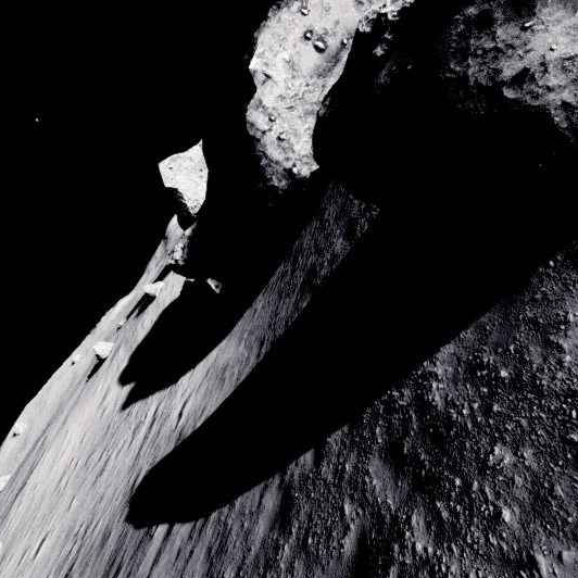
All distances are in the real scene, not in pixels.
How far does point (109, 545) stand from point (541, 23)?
2012 cm

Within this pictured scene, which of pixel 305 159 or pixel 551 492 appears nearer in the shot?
pixel 551 492

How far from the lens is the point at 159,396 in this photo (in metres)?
23.7

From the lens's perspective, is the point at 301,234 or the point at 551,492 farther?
the point at 301,234

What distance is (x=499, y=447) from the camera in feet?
9.82

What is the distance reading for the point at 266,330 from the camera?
13569 millimetres

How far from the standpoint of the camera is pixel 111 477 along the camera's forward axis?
68.2 feet

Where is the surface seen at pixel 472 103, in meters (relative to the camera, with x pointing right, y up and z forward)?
(1.95, 1.97, 3.66)

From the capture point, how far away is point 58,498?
26.2 m

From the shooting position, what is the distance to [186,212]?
1370 inches

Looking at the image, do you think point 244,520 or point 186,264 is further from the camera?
point 186,264

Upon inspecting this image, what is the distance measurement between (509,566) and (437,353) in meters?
2.29

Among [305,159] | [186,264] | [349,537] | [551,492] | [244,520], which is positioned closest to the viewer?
[551,492]

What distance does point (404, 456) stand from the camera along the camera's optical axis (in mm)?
3985

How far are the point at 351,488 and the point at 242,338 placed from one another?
1235 centimetres

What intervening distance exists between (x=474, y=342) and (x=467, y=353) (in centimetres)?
14

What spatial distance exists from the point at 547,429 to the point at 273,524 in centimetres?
486

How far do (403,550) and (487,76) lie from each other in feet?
15.9

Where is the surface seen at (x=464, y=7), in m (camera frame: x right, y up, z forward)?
(1.87, 2.99, 3.66)

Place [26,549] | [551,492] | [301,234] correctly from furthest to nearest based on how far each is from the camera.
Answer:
[26,549] → [301,234] → [551,492]

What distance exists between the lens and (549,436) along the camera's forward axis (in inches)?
105

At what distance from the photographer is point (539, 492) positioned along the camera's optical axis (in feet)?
8.28

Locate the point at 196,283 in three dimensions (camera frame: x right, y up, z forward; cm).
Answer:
(-864, 52, 3290)
